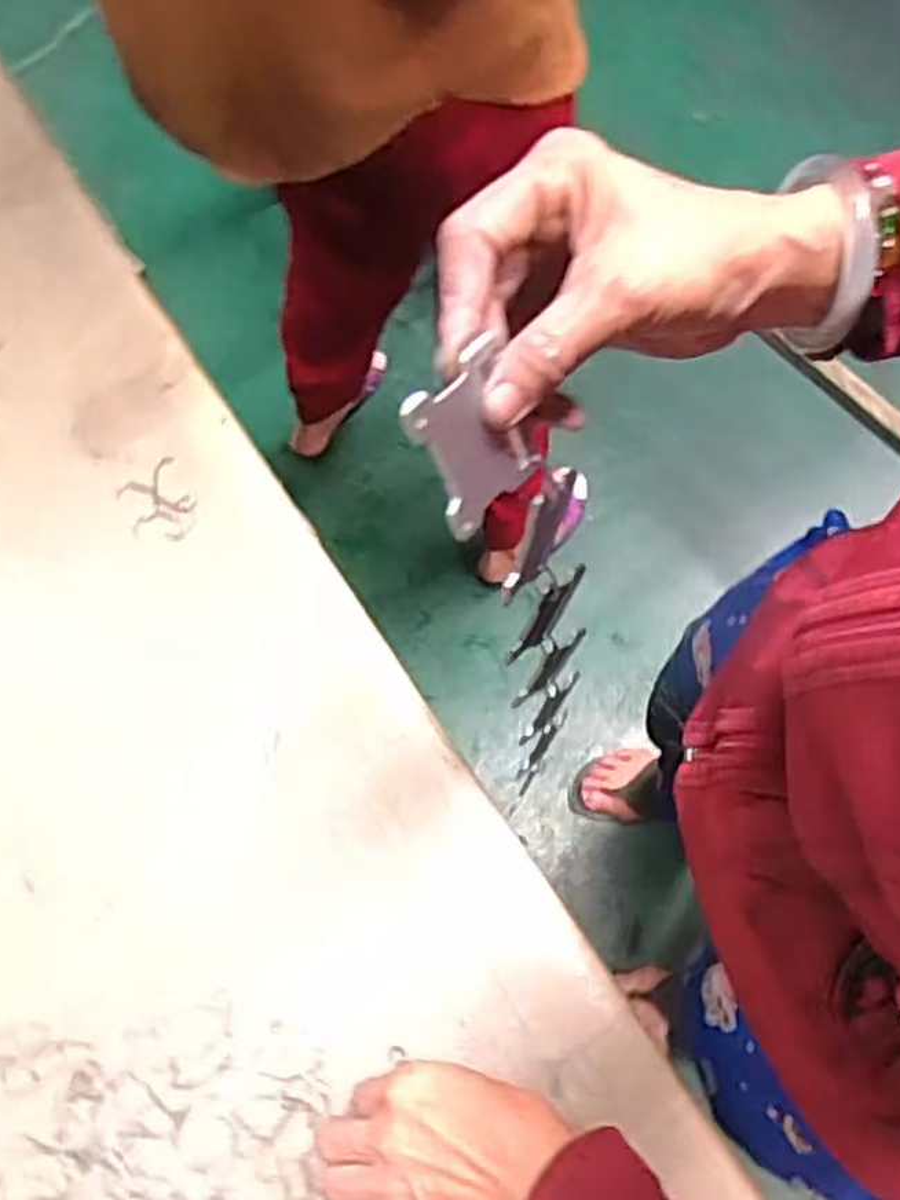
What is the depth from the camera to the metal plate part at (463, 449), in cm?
28.8
